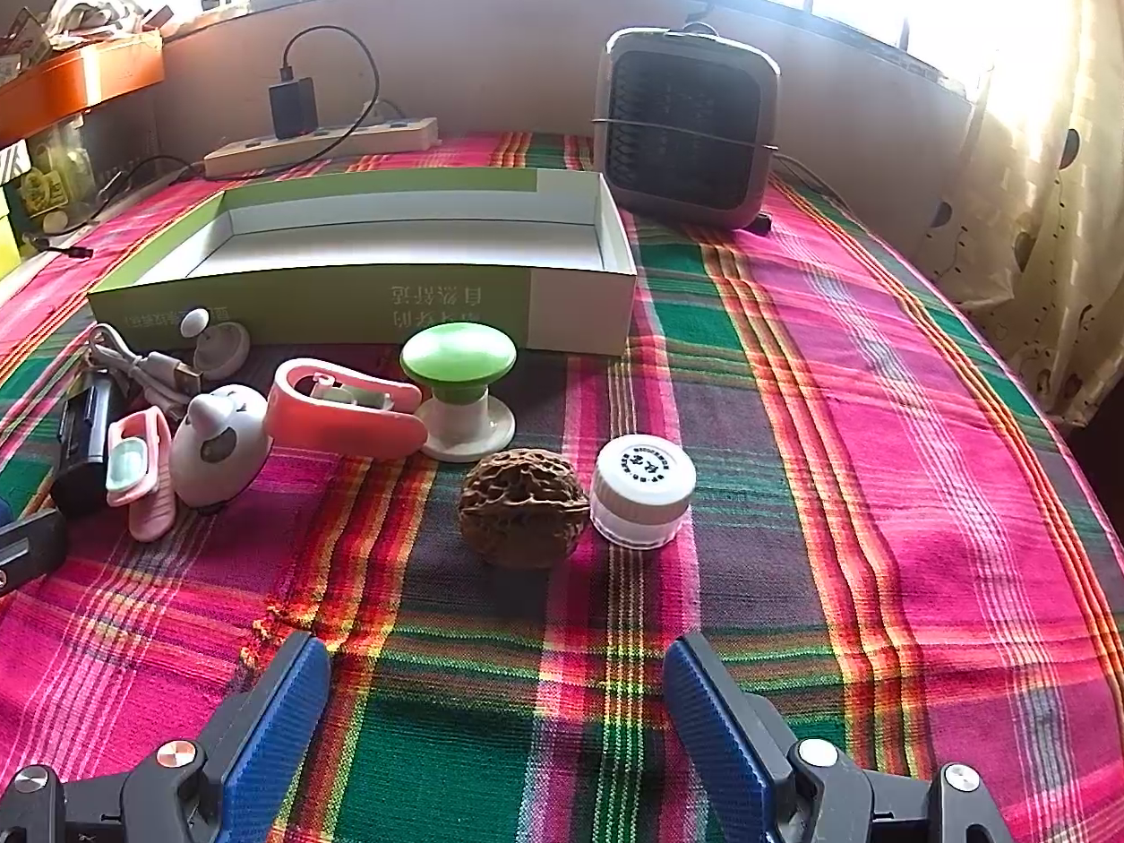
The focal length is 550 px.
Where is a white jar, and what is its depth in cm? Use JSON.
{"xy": [644, 490], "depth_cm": 13.3}
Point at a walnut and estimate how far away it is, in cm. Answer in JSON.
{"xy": [523, 508], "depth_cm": 12.3}
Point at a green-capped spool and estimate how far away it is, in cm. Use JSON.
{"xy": [460, 391], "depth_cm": 15.5}
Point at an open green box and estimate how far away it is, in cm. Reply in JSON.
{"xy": [577, 306], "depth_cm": 18.6}
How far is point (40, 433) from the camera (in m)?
0.184
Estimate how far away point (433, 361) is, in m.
0.151
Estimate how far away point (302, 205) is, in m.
0.296
